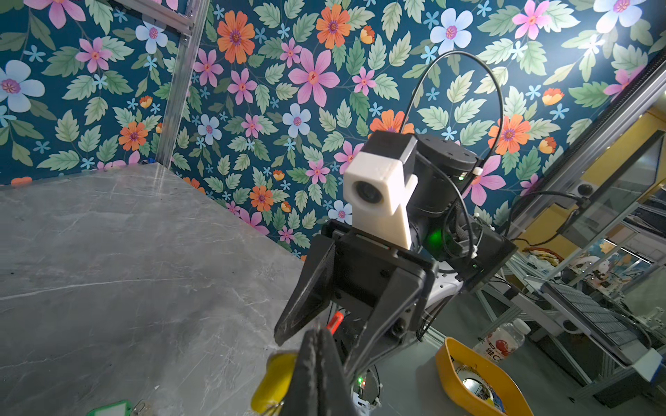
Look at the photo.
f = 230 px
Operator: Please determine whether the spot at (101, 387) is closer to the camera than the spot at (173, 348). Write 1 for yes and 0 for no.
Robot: 1
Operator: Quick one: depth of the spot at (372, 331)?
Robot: 5.9 inches
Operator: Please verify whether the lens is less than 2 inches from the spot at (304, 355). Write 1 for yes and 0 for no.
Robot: 0
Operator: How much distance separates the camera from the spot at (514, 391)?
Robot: 25.5 inches
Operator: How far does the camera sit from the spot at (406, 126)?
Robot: 24.3 inches
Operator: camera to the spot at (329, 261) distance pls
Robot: 7.5 inches
